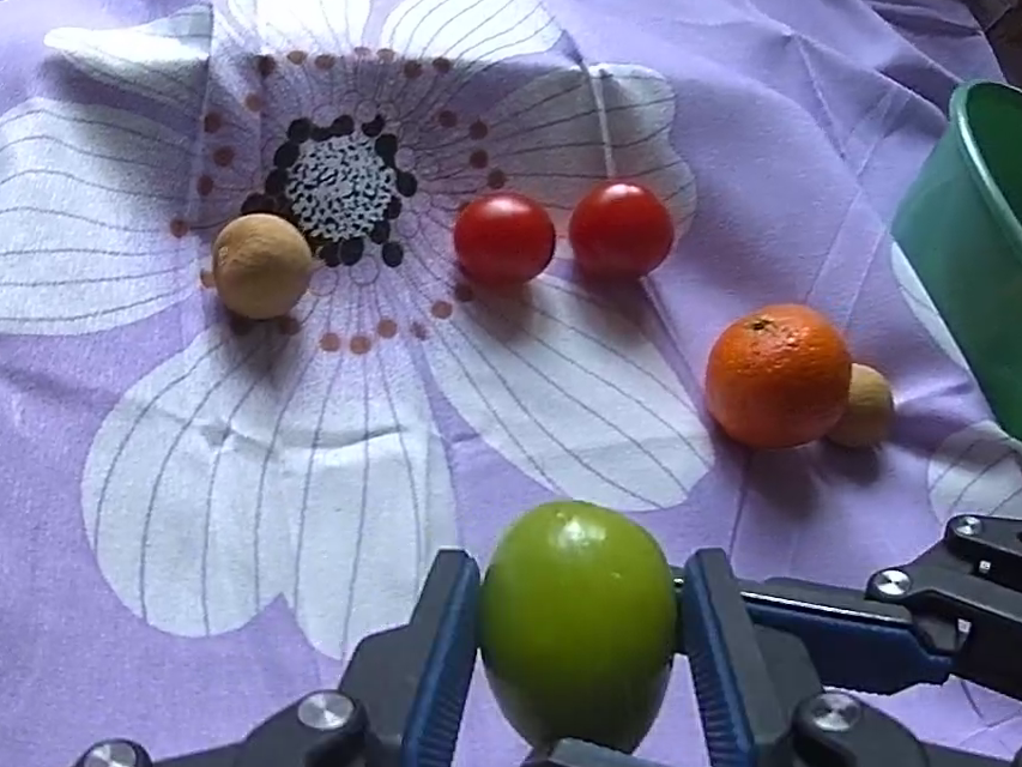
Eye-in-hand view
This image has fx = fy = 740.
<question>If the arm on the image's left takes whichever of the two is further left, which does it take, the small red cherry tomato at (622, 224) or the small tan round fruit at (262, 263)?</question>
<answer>The small tan round fruit.</answer>
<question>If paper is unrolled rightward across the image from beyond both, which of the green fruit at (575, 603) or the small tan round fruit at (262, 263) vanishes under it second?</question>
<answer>The green fruit.</answer>
